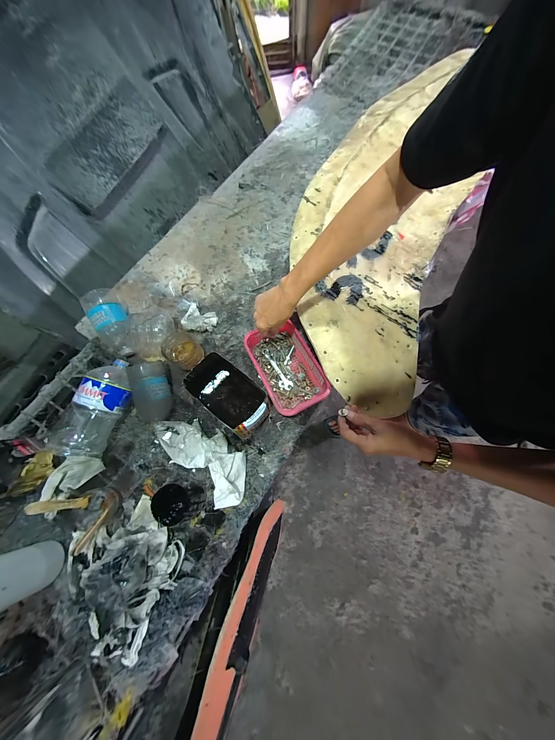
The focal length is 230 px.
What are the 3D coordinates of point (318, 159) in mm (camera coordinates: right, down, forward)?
(141, -718, 799)

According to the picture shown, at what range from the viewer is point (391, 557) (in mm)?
1124

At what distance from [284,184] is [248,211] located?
0.157m

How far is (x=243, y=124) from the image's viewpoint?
1.449 metres

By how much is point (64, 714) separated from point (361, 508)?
1.107 metres

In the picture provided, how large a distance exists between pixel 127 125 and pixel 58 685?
175.1cm

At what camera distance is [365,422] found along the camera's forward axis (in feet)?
1.317

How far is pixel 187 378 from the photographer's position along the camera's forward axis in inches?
20.16

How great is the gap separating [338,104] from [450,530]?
6.147ft

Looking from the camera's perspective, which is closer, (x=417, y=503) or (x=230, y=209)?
(x=230, y=209)

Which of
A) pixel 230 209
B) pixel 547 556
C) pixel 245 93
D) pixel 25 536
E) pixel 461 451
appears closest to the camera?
pixel 461 451

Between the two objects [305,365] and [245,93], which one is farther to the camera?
[245,93]

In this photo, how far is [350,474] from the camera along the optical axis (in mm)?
1218

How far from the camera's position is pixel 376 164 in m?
0.618

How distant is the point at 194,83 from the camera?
1200 millimetres

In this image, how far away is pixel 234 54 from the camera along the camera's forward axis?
53.46 inches

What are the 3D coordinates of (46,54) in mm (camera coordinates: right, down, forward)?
(-773, -1058, 787)

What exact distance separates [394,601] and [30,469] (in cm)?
148.4

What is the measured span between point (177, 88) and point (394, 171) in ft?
5.009

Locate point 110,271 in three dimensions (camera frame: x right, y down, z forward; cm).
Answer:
(-77.7, -45.9, 109.2)

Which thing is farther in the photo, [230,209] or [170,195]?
[170,195]

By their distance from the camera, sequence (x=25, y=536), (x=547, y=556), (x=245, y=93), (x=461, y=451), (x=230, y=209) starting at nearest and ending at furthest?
(x=461, y=451)
(x=25, y=536)
(x=230, y=209)
(x=547, y=556)
(x=245, y=93)

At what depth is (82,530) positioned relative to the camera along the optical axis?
0.494 m
